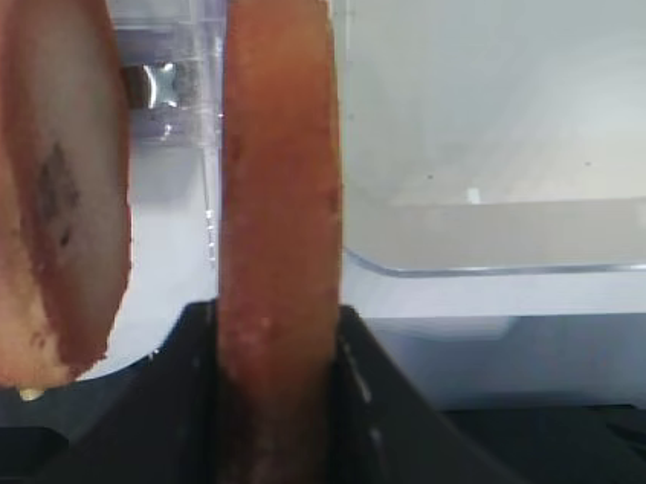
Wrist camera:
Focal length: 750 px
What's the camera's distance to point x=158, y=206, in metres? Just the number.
0.235
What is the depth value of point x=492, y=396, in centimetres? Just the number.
57.7
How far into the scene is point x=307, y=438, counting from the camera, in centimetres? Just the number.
10.1
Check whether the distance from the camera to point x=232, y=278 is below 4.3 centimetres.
No.
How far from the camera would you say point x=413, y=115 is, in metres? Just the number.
0.222
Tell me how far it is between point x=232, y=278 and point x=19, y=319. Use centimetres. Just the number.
5.6
